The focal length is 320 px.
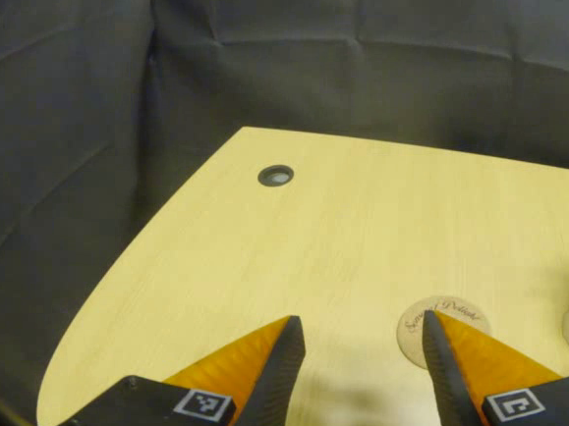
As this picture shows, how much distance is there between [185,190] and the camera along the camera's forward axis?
47.0cm

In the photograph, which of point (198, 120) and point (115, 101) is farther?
point (198, 120)

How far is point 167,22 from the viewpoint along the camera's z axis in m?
0.66

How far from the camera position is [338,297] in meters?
0.30

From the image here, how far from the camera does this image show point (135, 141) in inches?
32.27

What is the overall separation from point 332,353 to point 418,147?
1.410ft

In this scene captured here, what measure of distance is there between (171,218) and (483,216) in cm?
42.9

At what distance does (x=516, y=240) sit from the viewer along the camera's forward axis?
31.2 cm

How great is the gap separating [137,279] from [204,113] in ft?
2.00

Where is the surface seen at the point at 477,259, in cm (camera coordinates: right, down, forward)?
(21.7, 6.8, 30.6)

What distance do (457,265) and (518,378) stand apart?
0.26 m

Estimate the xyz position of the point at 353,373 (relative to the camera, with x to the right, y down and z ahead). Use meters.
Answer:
(0.049, 0.161, 0.235)

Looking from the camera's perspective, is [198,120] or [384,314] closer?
[384,314]

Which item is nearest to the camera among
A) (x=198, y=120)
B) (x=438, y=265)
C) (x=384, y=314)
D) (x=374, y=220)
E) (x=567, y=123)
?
(x=384, y=314)

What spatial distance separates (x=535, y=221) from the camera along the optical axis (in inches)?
12.97

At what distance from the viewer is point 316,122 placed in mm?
692

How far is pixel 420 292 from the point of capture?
28.8 centimetres
